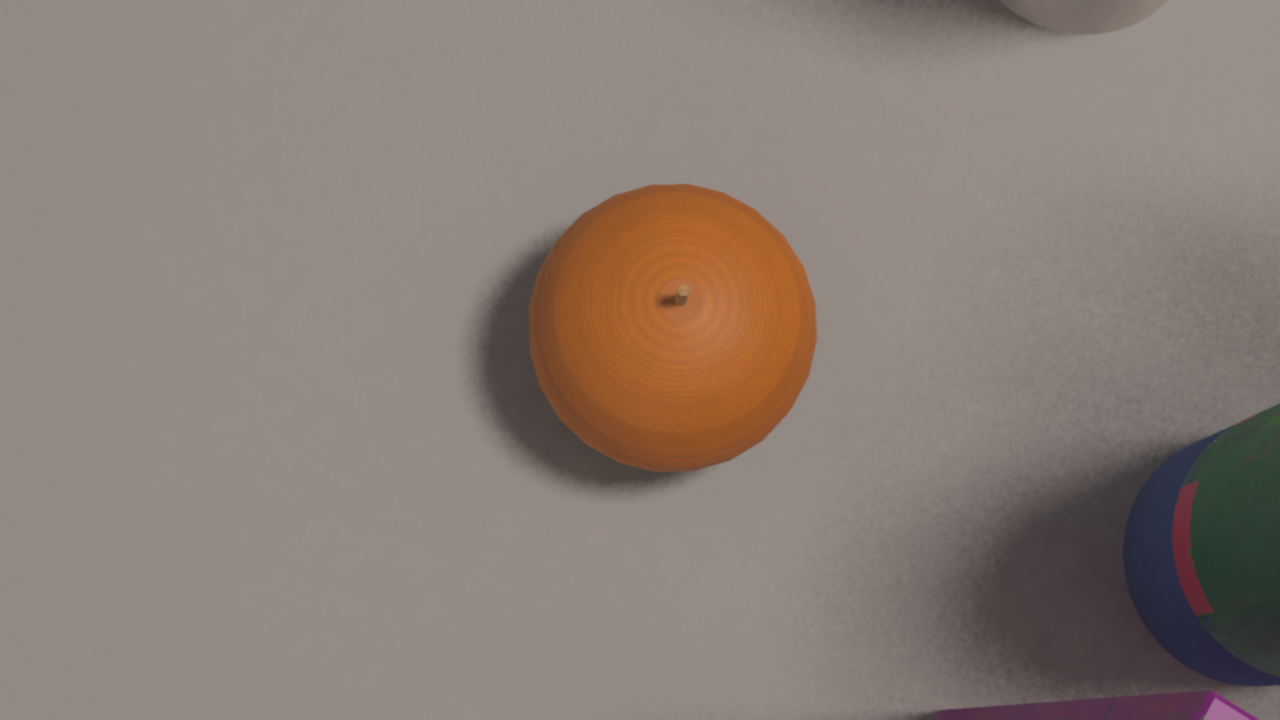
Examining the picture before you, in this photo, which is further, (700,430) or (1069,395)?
(1069,395)

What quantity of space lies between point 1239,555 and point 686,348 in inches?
4.69

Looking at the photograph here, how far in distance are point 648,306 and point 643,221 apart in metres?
0.020

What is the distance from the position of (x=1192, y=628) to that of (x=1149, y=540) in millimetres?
23

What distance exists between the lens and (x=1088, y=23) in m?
0.511

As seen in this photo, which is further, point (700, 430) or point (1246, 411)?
point (1246, 411)

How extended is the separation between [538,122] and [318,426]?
3.56 inches

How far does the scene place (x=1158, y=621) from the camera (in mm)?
482

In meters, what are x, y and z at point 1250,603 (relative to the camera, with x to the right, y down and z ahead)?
(0.122, 0.049, 0.419)

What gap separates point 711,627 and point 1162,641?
0.345ft

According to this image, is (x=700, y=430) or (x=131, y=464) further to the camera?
(x=131, y=464)

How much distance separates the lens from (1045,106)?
51.5 cm

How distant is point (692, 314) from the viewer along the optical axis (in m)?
0.441

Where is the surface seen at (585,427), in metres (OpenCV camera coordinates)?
(-0.012, 0.015, 0.457)

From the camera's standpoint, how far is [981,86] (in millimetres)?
515

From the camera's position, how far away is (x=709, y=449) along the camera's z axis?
45.4 centimetres

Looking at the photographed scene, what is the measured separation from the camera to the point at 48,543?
1.592ft

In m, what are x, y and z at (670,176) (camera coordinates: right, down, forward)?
(0.007, -0.044, 0.508)

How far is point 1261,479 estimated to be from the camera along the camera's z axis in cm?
40.2

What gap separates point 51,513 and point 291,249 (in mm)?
83

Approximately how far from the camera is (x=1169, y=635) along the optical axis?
18.93 inches
